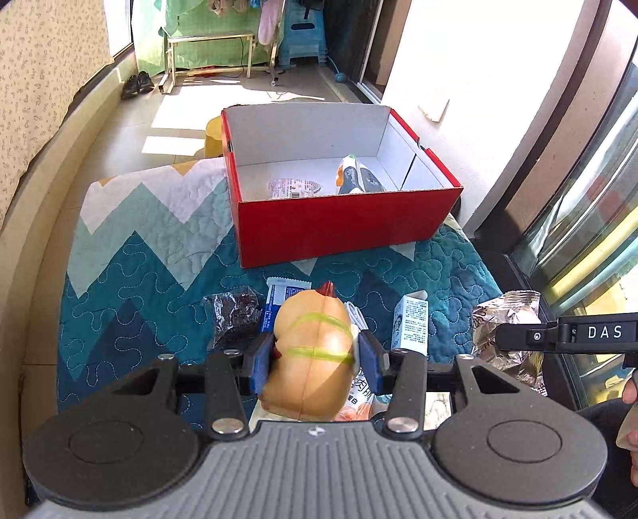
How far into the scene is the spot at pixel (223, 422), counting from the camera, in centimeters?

The depth is 6 cm.

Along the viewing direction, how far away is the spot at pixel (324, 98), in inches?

Looks like 61 in.

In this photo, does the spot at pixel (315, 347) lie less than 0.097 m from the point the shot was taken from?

No

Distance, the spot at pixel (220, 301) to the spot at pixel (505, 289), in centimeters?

Close to 86 cm.

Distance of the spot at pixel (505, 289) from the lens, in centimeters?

The depth is 80 cm.

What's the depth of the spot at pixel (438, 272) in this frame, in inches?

Approximately 15 in.

